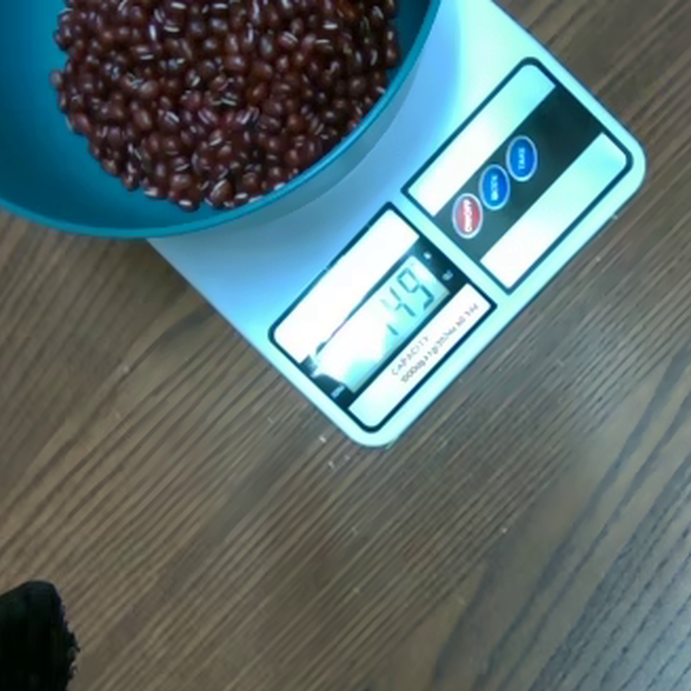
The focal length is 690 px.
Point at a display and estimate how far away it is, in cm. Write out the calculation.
Pixel: (413, 293)
Edge pixels: (331, 377), (431, 274)
Apparent size = √((431 − 331)² + (377 − 274)²) = 144 px
Real size ≈ 5.3 cm
Distance from the camera = focal length × real size / apparent size = 690 × 5.3 / 144 = 25.4 cm
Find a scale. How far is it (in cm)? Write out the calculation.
Pixel: (371, 283)
Edge pixels: (261, 351), (553, 59)
Apparent size = √((553 − 261)² + (351 − 59)²) = 413 px
Real size ≈ 15.2 cm
Distance from the camera = focal length × real size / apparent size = 690 × 15.2 / 413 = 25.4 cm
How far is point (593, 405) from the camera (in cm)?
26.4
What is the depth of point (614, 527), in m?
0.262
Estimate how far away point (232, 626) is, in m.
0.277
